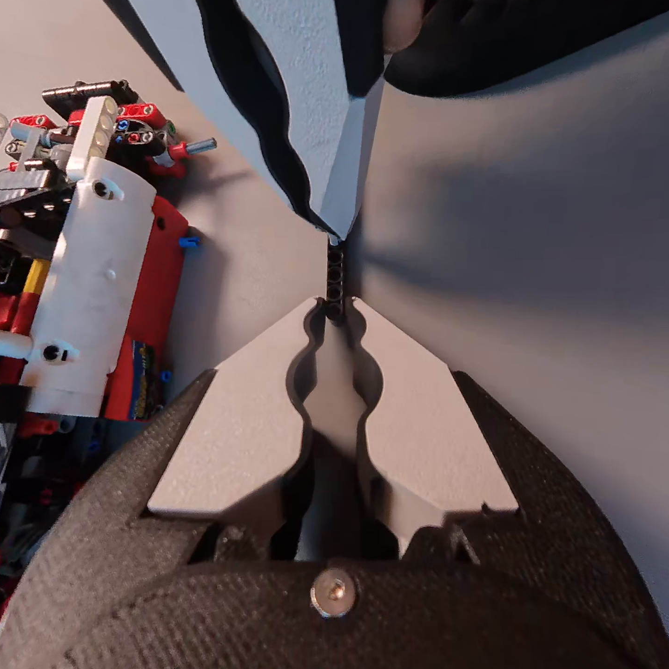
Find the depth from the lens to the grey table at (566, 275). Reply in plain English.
The depth of the grey table at (566, 275) is 5.6 inches.
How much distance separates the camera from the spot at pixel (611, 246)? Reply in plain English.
Along the camera's viewing axis, the spot at pixel (611, 246) is 5.5 inches out.
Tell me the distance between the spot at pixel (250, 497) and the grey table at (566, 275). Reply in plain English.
The distance of the spot at pixel (250, 497) from the grey table at (566, 275) is about 5.4 inches.
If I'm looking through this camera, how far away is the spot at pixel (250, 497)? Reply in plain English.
As far as I can tell, the spot at pixel (250, 497) is 2.6 inches from the camera.
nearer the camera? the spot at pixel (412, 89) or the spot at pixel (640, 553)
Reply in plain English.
The spot at pixel (412, 89) and the spot at pixel (640, 553) differ in depth, and the closer of them is the spot at pixel (640, 553).
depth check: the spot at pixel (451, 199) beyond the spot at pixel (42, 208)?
yes
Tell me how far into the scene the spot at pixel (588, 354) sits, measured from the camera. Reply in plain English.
Along the camera's viewing axis, the spot at pixel (588, 354) is 5.2 inches out.
